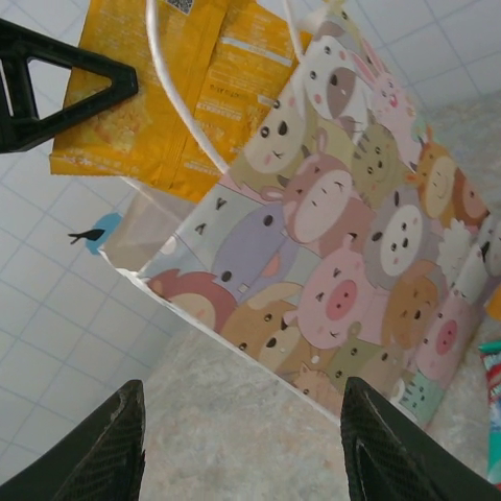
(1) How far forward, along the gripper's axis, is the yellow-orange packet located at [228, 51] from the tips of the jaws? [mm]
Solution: It's 203 mm.
